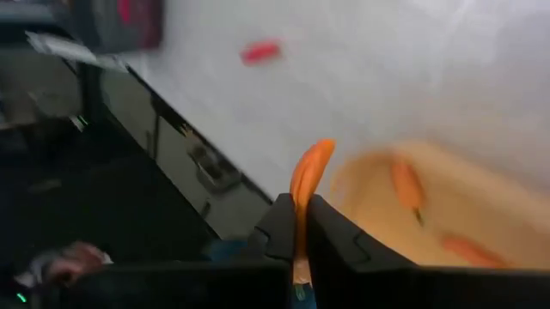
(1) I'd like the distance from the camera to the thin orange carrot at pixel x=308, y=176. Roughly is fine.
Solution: 4 in
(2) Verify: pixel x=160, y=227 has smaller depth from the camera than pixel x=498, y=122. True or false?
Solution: False
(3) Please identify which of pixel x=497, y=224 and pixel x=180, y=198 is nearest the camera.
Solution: Pixel x=497, y=224
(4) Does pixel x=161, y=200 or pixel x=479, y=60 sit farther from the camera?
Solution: Pixel x=161, y=200
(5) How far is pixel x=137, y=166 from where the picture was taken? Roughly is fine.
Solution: 96 in
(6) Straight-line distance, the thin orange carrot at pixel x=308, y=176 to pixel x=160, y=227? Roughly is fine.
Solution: 88 in
